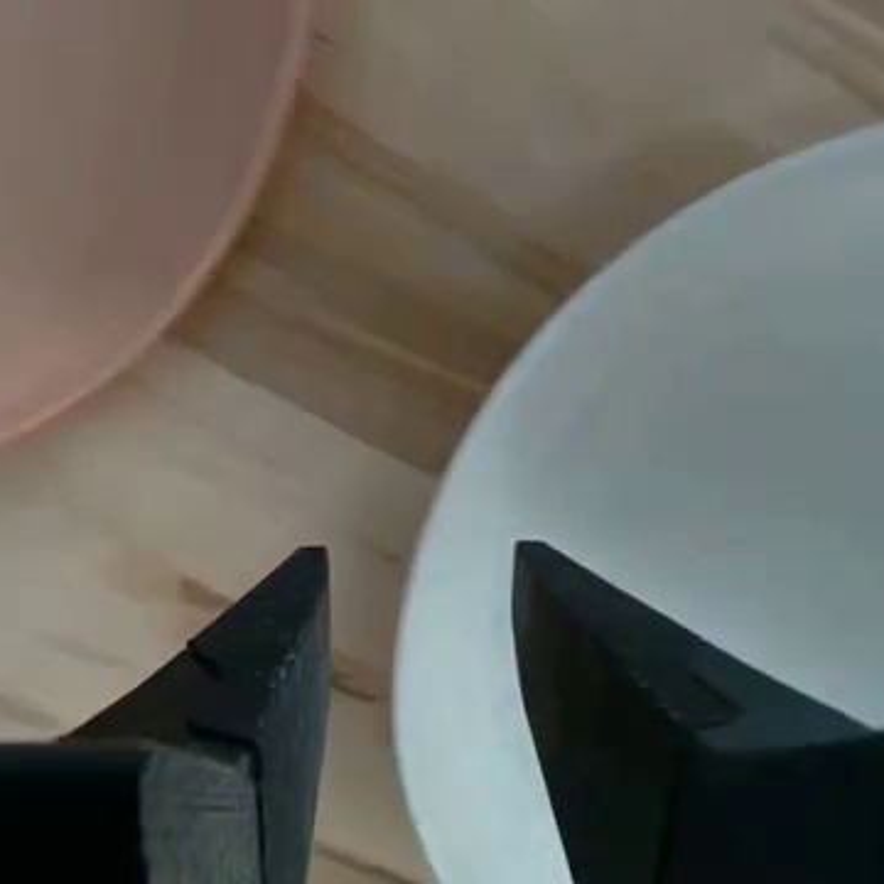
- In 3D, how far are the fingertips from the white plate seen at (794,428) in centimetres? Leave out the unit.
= 10.2
